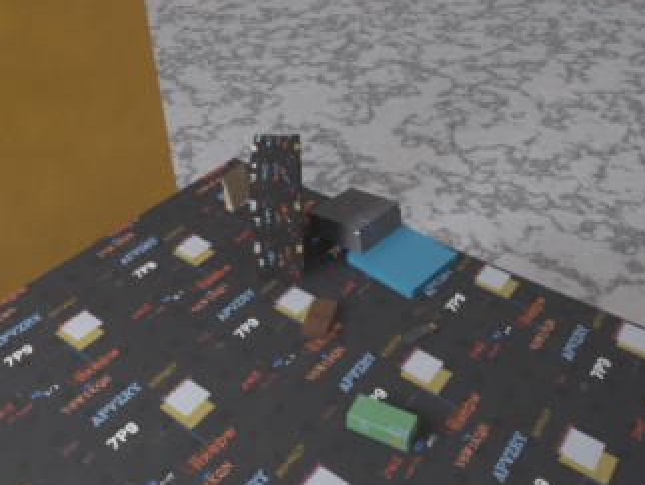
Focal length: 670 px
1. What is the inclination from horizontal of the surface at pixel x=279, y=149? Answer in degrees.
About 0°.
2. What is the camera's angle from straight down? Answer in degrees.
About 51°.
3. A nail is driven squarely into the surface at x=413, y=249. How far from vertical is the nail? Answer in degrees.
About 0°.
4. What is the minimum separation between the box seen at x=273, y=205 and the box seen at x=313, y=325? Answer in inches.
About 1.9 in.
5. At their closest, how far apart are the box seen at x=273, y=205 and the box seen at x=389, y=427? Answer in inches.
About 8.0 in.
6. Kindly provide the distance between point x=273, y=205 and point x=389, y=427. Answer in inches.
About 11.0 in.
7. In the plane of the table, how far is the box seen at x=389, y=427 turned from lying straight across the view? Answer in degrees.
About 28°.
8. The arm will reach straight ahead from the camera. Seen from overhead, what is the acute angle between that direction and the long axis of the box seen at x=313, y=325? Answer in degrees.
About 17°.
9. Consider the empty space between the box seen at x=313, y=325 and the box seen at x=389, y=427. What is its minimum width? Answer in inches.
About 3.8 in.
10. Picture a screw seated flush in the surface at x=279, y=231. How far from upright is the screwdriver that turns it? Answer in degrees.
About 90°.
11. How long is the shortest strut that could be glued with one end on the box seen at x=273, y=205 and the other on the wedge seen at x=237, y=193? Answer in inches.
About 2.9 in.
